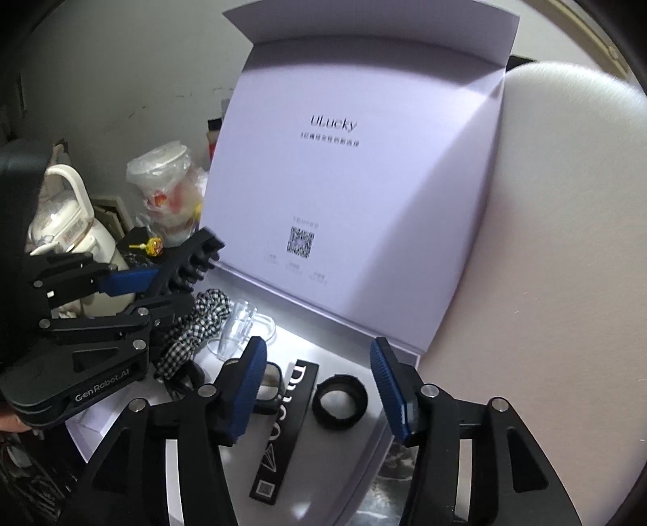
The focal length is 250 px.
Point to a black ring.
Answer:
(339,400)

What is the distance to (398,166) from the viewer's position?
13.9cm

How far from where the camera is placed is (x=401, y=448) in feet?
0.53

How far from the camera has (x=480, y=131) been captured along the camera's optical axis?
11.2cm

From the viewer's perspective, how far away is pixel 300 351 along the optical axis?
21.9 centimetres

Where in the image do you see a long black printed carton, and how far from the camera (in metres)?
(282, 429), 0.149 metres

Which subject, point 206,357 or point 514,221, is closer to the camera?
point 514,221

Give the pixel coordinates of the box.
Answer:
(404, 355)

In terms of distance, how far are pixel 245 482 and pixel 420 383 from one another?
16.3 centimetres

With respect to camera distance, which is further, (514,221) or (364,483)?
(364,483)

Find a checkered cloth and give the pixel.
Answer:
(193, 328)

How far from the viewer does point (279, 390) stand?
156 millimetres

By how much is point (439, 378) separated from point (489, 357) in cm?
5.0

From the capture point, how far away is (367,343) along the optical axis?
0.18 meters

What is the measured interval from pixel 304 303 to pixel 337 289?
0.03 m

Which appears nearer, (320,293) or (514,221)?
(514,221)

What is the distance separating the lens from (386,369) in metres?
0.09

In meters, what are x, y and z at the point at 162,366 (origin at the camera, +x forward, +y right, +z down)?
(0.160, -0.124, 0.072)

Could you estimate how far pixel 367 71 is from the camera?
0.427 feet

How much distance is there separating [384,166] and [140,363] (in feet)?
0.58

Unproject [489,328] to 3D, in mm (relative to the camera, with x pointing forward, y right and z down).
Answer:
(100, 84, 26)

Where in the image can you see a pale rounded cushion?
(545, 242)
